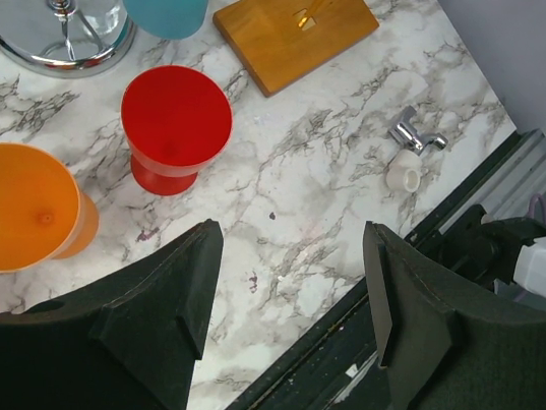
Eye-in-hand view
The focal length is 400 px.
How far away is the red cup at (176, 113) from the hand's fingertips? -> About 22 centimetres
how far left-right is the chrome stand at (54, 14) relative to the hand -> 27 centimetres to the left
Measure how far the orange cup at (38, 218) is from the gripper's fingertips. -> About 31 centimetres
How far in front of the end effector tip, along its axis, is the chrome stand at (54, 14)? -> About 33 centimetres
